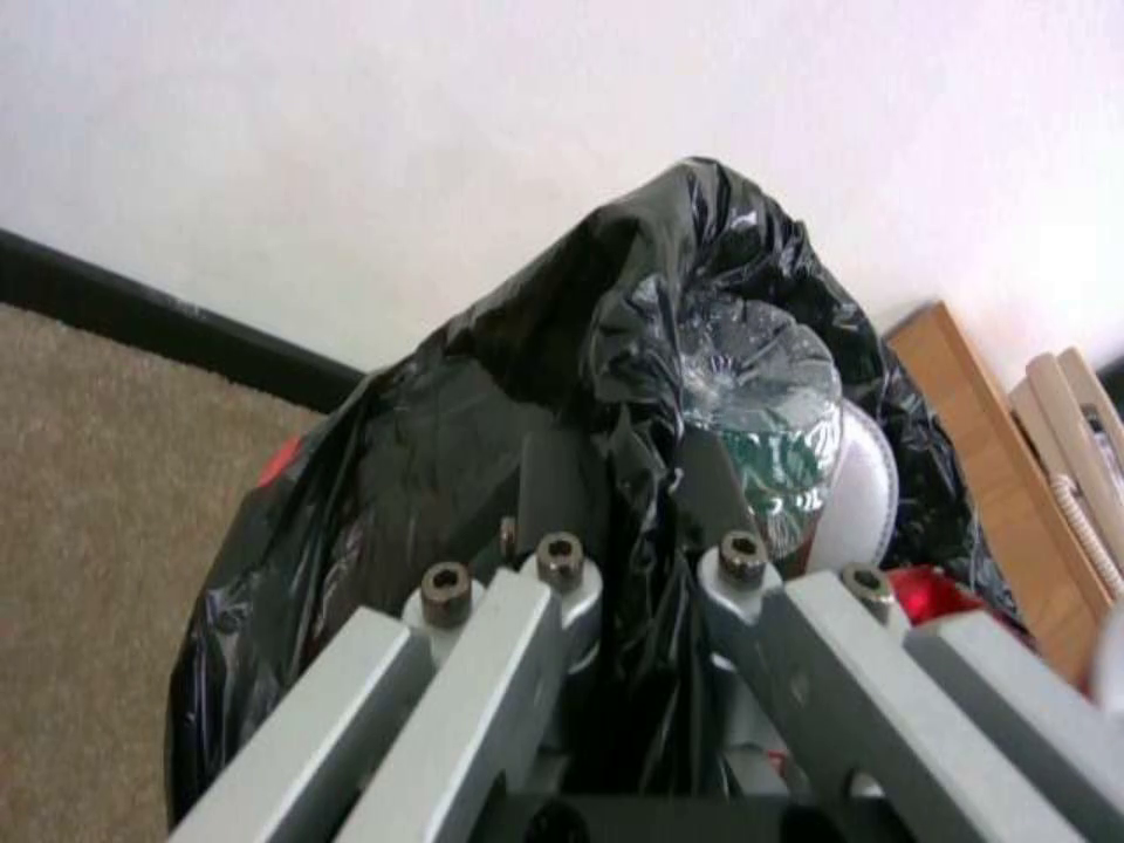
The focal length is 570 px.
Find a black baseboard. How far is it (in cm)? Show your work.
Location: (64, 288)
Edge pixels: (161, 355), (181, 301)
Span in the image = sqrt((181 - 161)^2 + (355 - 301)^2) = 58 px
Real span: about 4.5 cm
Depth = focal length * real span / span in the image = 570 * 4.5 / 58 = 44.2 cm
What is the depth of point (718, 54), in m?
0.380
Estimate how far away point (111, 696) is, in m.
0.375
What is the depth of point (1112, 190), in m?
0.525
